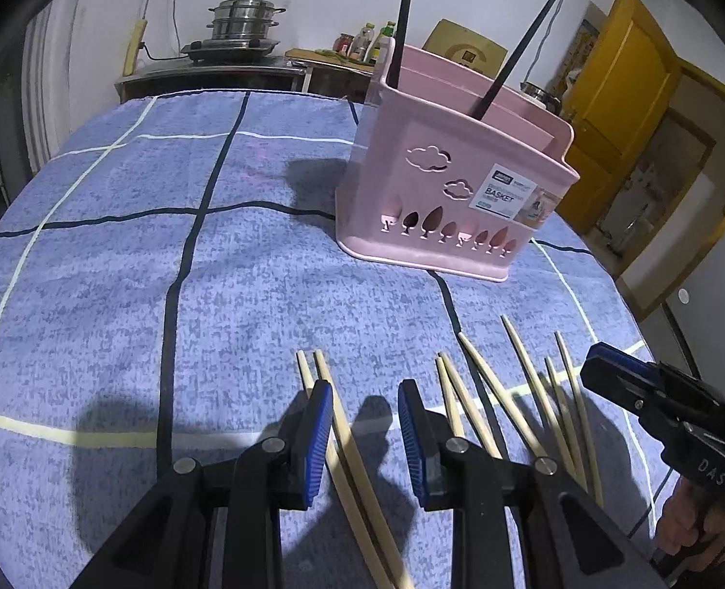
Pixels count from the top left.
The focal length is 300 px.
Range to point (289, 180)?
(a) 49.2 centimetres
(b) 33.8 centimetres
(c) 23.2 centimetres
(c)
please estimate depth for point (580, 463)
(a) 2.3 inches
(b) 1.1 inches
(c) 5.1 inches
(c)
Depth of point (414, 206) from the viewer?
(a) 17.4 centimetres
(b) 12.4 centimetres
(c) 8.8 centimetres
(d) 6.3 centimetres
(a)
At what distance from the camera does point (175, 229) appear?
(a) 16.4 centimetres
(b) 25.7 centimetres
(a)
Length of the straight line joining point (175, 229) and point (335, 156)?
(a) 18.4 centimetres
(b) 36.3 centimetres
(a)
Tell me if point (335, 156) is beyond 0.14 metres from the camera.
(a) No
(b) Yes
(b)
